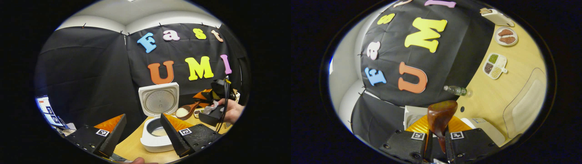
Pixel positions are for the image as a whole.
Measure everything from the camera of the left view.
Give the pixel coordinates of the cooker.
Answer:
(156, 136)

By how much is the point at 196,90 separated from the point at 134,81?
789 mm

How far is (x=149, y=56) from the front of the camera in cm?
85.9

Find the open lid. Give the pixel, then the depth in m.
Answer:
(159, 100), 0.414 m

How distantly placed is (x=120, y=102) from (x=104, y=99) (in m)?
0.19

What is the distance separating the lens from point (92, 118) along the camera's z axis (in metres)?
0.51

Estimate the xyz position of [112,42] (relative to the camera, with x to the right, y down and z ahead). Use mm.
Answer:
(-424, -600, 745)

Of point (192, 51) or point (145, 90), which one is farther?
point (192, 51)

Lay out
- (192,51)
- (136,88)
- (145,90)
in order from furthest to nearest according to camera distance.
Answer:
1. (136,88)
2. (192,51)
3. (145,90)

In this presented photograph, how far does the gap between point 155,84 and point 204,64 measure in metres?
0.67

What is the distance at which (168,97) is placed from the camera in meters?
0.40

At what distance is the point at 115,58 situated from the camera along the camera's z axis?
79.1cm

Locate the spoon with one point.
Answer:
(186, 110)

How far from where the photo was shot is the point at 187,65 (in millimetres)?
691

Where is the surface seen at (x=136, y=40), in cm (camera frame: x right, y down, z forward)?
(-12.1, -69.5, 90.1)

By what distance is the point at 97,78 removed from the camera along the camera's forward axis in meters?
0.62

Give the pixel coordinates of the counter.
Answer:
(131, 148)

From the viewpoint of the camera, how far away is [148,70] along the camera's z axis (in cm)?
87.6

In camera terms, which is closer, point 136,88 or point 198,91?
point 198,91

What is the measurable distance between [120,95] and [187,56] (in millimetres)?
925

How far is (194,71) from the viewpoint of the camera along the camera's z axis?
661 millimetres
